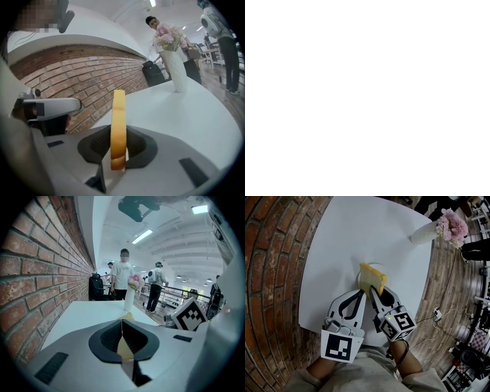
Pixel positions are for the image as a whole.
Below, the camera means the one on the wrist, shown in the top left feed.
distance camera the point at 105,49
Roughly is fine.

0.60 m

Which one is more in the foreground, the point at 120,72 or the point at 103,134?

the point at 103,134

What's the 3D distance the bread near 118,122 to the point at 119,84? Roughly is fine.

0.57 m

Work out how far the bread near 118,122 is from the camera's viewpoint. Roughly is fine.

0.09 m

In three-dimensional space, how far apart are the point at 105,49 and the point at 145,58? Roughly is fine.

2.31 m

